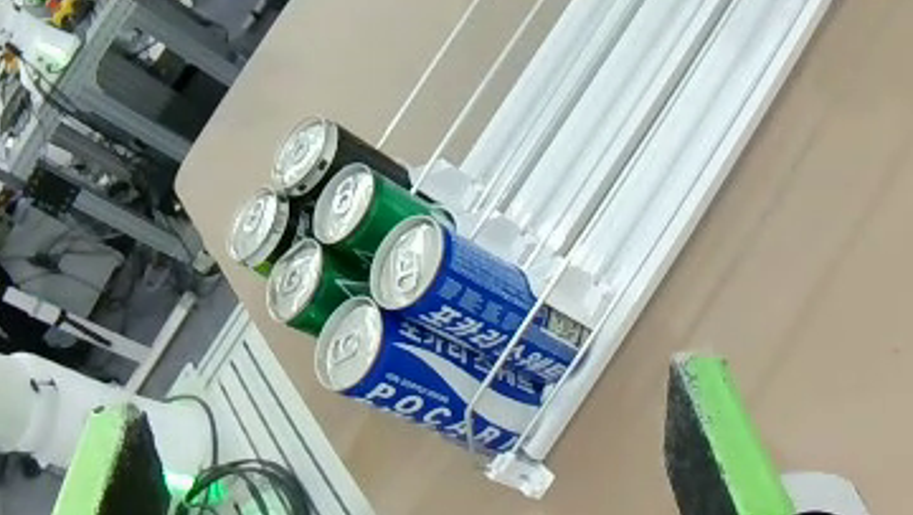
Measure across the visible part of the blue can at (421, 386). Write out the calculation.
True size ≈ 4.7 cm
Edge pixels: (406, 418), (444, 340)
Size in the image = √((444 - 406)² + (418 - 340)²) = 87 px
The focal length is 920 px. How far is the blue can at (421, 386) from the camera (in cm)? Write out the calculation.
Distance = focal length · true size / size in the image = 920 · 4.7 / 87 = 49.7 cm
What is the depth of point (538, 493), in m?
0.513
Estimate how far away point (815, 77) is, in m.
0.524
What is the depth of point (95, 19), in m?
2.442
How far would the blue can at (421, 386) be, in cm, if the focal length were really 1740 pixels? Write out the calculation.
Distance = focal length · true size / size in the image = 1740 · 4.7 / 87 = 94.0 cm
